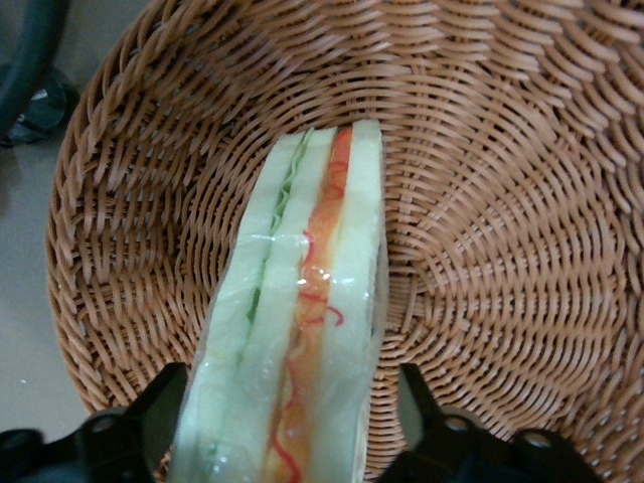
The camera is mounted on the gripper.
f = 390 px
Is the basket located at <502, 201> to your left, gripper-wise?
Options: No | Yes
No

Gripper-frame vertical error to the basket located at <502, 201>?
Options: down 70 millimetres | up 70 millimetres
up 70 millimetres

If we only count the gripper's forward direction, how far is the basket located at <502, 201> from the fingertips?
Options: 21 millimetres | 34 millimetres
21 millimetres

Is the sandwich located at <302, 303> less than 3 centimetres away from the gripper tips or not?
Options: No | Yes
No

